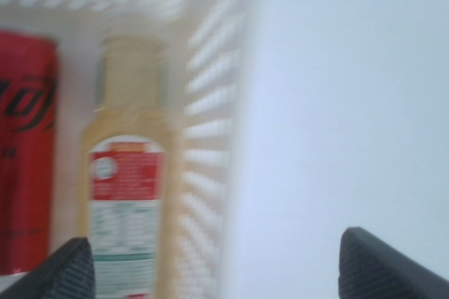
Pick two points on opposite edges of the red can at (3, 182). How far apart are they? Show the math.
Actual span ≈ 13.6 cm
Opposite edges: (0, 274), (10, 31)
Span in the image = √((10 - 0)² + (274 - 31)²) = 243 px
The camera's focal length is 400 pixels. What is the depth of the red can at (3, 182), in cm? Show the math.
Depth = focal length × actual span / span in the image = 400 × 13.6 / 243 = 22.4 cm
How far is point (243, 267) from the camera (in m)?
0.30
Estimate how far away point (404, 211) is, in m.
0.32
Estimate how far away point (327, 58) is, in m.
0.31
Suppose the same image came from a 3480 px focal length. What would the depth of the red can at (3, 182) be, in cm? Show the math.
Depth = focal length × actual span / span in the image = 3480 × 13.6 / 243 = 194.8 cm
